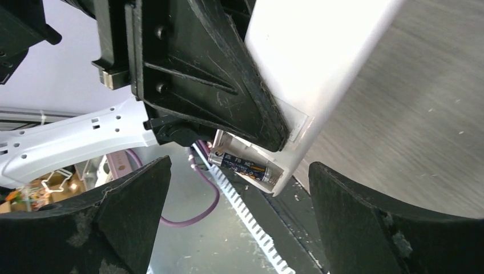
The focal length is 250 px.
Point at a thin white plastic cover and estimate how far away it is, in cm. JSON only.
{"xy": [311, 38], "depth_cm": 10.1}
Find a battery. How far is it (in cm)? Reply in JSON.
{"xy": [244, 166], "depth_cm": 15.9}
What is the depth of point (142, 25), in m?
0.110
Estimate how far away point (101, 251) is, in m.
0.079
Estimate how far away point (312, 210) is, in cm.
34.6
